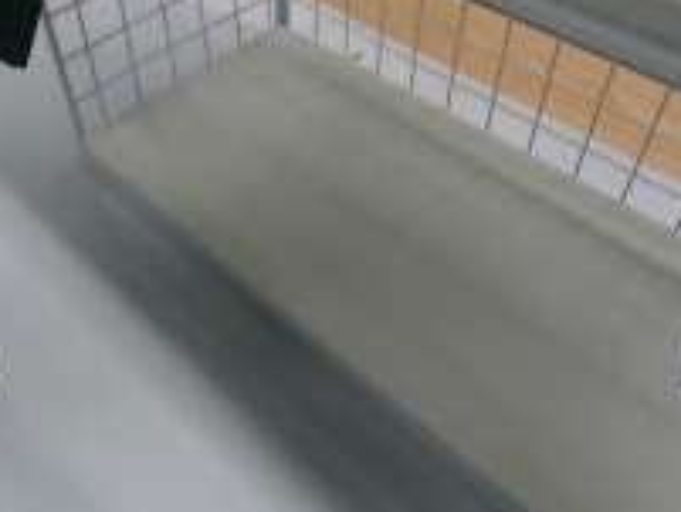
| pixel (506,178) distance from viewpoint | 36 centimetres |
| pixel (113,205) camera depth | 37 centimetres |
| deeper of pixel (249,357) and pixel (99,218) | Pixel (99,218) |
| depth gap pixel (543,266) vs pixel (259,489) | 5 centimetres |
| pixel (333,445) observed depth | 29 centimetres |
| est. distance pixel (249,357) to pixel (113,205) | 12 centimetres |
